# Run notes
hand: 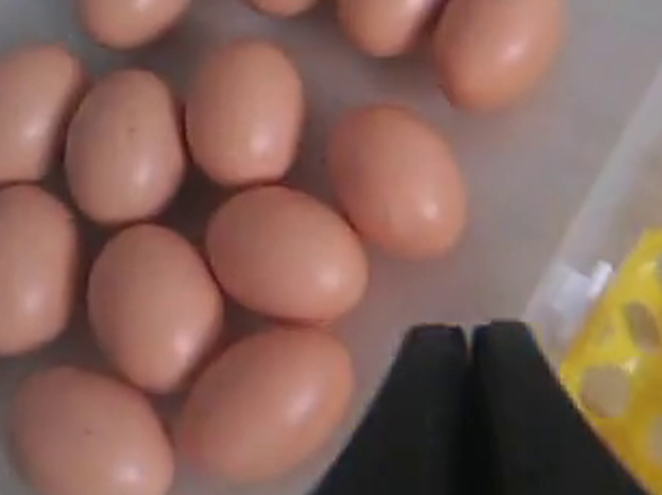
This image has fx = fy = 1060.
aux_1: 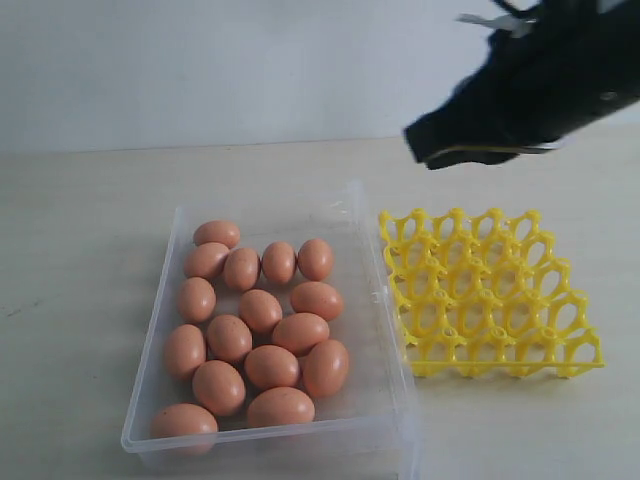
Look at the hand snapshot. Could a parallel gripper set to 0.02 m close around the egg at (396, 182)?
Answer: no
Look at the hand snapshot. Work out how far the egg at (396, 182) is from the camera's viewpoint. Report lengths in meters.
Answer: about 0.348 m
